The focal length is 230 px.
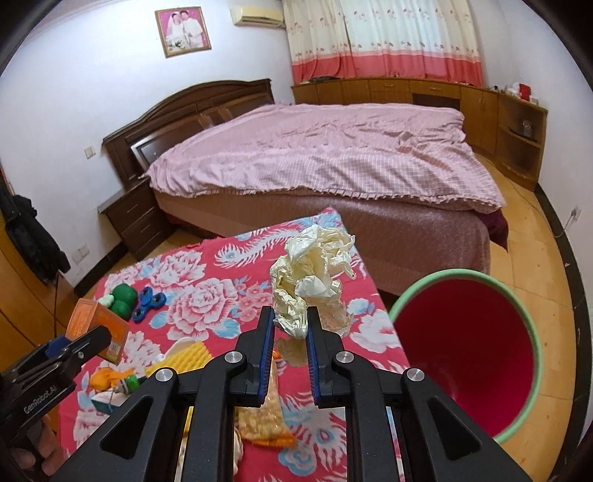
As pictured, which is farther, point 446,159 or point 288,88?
point 288,88

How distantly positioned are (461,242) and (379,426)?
0.601m

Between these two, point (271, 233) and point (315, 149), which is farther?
point (315, 149)

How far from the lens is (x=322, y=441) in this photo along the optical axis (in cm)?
14.9

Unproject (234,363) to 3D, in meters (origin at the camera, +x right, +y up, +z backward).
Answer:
(-0.019, -0.037, -0.069)

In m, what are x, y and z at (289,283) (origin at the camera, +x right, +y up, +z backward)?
(-0.001, -0.017, -0.127)

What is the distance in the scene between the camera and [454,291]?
26.3 cm

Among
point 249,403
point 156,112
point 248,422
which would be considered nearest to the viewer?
point 249,403

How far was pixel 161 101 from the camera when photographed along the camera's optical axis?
1.472 m

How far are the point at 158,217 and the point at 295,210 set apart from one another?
1303 millimetres

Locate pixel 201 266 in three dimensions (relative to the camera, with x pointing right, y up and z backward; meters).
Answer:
(-0.154, -0.021, -0.369)

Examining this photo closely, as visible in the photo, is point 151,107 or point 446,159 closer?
point 446,159

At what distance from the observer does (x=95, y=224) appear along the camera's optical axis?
135.4 centimetres

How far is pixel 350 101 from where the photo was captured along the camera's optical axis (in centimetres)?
239.8

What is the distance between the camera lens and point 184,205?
122.7 cm

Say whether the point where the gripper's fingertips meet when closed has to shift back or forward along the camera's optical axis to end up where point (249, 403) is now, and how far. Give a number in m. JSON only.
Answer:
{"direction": "back", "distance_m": 0.066}

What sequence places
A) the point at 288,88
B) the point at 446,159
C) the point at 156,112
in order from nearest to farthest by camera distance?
the point at 446,159, the point at 156,112, the point at 288,88

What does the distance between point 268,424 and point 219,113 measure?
2.446m

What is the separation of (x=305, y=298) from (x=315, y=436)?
141mm

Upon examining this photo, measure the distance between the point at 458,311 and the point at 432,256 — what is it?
289mm

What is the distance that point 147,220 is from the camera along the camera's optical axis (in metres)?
1.460

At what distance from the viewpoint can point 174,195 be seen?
119.4 centimetres

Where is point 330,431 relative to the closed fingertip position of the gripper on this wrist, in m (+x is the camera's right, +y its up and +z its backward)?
(0.033, -0.118, -0.025)

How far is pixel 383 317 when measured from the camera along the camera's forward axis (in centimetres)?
23.0

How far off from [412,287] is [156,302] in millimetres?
379

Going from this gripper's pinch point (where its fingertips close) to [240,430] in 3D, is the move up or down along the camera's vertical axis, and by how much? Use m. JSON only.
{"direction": "down", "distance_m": 0.121}

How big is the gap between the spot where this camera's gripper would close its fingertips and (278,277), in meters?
0.024
